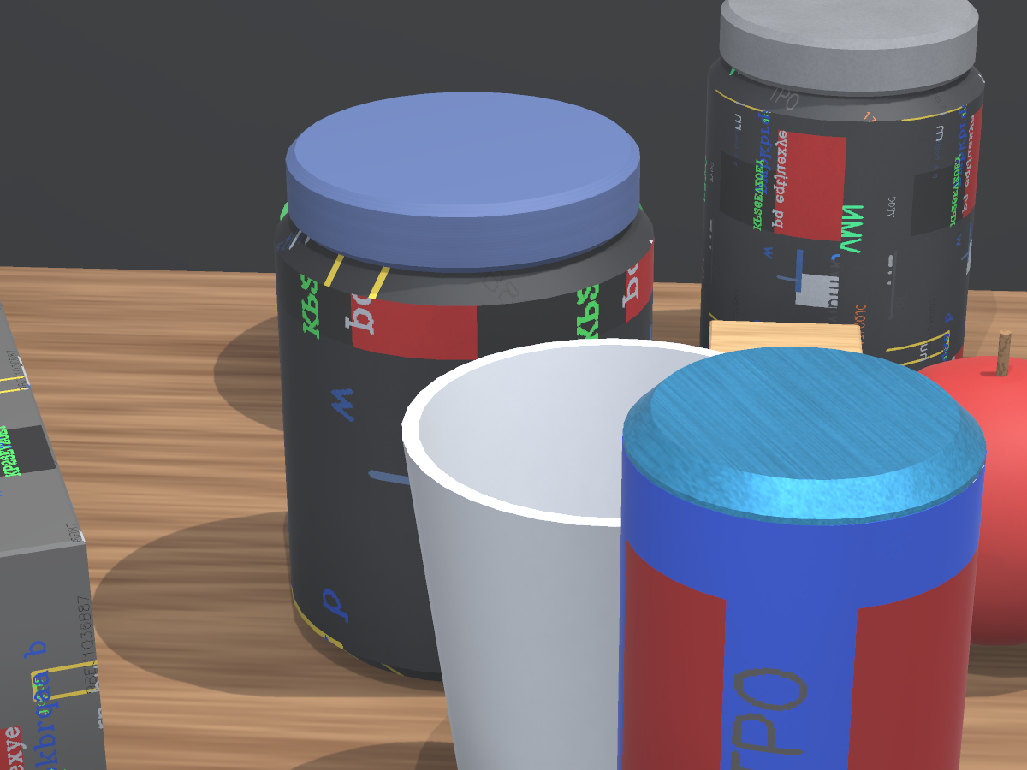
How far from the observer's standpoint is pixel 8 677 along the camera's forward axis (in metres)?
0.49

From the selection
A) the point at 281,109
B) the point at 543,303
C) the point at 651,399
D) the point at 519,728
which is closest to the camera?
the point at 651,399

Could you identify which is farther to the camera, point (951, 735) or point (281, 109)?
point (281, 109)

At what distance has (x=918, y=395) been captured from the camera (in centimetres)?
35.9

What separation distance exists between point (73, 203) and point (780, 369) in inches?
29.11

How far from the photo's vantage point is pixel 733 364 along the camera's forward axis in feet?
1.21

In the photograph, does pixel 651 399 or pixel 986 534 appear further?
pixel 986 534

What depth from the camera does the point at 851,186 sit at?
62.1cm

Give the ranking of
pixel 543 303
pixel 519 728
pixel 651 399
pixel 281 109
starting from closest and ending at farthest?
pixel 651 399 < pixel 519 728 < pixel 543 303 < pixel 281 109

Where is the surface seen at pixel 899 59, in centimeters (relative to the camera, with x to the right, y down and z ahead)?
(9.7, -8.2, 61.1)

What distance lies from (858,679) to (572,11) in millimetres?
696

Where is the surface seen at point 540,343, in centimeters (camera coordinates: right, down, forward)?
(0.6, -0.9, 50.0)

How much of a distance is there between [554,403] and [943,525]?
0.483 feet

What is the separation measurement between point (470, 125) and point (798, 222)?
0.417 ft

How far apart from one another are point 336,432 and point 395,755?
0.227 ft

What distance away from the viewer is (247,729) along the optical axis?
0.52m

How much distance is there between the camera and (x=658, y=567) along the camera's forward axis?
348 millimetres

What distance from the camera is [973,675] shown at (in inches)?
21.24

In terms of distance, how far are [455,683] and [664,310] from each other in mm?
294

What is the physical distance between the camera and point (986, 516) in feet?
1.69

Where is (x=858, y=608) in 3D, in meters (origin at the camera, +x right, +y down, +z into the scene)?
(0.048, 0.031, 0.339)

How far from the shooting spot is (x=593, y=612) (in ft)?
1.37
